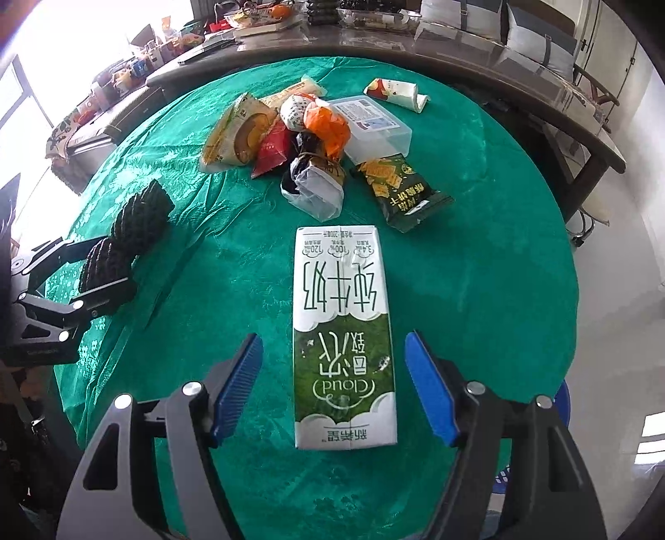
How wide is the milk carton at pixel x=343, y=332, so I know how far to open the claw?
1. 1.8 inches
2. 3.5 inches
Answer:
1
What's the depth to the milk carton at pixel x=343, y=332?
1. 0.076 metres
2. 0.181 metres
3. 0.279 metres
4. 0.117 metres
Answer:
4
